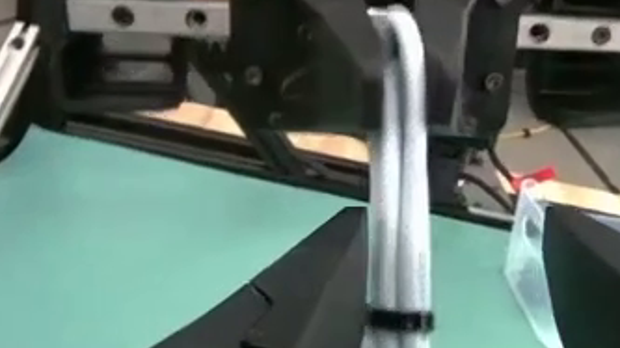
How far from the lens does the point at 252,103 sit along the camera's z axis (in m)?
0.167

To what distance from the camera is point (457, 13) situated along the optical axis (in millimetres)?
140

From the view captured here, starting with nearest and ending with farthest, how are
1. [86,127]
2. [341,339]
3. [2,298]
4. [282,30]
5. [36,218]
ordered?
[341,339]
[282,30]
[2,298]
[36,218]
[86,127]

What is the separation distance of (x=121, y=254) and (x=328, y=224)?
1.236 feet

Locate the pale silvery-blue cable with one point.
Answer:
(393, 177)

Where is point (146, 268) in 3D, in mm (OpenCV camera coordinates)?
(-108, 63, 438)

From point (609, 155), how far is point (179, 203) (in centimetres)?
353.1

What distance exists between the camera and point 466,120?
170 millimetres

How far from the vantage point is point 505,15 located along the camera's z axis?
0.520ft

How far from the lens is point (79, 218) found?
18.94 inches

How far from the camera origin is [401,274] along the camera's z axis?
97mm

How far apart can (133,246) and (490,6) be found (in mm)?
361

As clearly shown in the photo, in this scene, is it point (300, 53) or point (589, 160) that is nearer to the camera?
point (300, 53)

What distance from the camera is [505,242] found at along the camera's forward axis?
55.2cm

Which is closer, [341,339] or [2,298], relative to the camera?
[341,339]

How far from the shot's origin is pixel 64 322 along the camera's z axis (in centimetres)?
37.9

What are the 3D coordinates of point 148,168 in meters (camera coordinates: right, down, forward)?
(-0.140, -0.006, 0.571)

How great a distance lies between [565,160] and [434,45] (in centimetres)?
348.3
